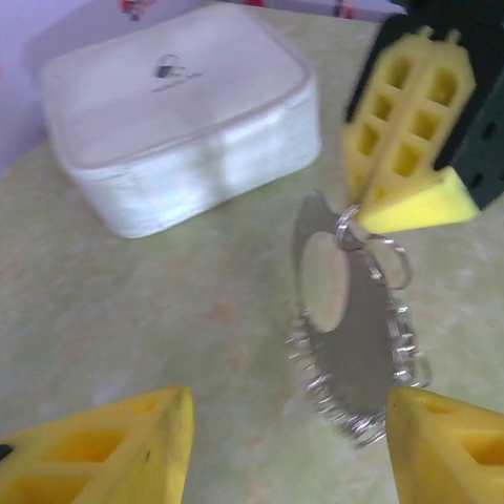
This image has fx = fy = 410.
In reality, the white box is 0.250 m wide.
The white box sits 0.385 m from the camera.
